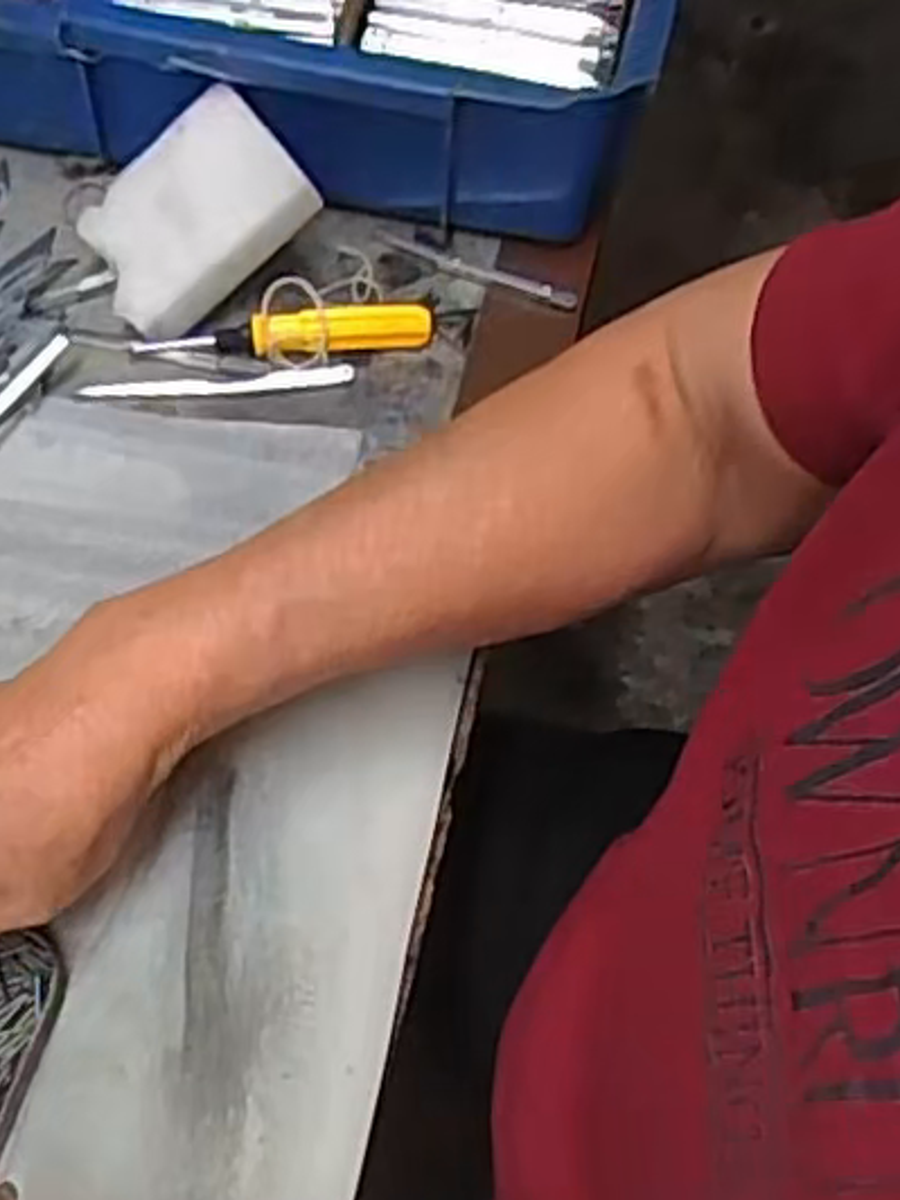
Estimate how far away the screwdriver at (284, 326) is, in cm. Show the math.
Edge pixels: (131, 345), (436, 323)
Physical size parallel to the image plane ~ 12.0 cm
Apparent size = sqrt((436 - 131)**2 + (345 - 323)**2) = 306 px
Focal length ~ 1290 px
Distance from the camera = focal length * physical size / apparent size = 1290 * 12.0 / 306 = 50.6 cm
